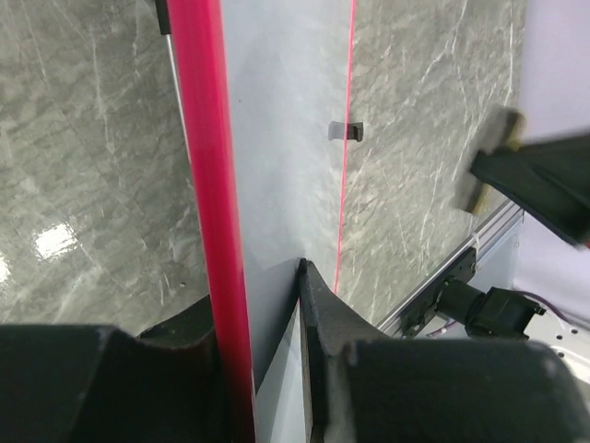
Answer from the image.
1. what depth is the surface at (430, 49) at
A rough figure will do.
Roughly 16 in from the viewpoint.
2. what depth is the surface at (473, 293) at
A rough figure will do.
Roughly 22 in from the viewpoint.
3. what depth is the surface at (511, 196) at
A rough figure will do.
Roughly 9 in from the viewpoint.
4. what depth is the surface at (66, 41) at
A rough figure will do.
Roughly 8 in from the viewpoint.
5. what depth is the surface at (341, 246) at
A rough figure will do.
Roughly 17 in from the viewpoint.
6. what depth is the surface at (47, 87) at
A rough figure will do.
Roughly 8 in from the viewpoint.
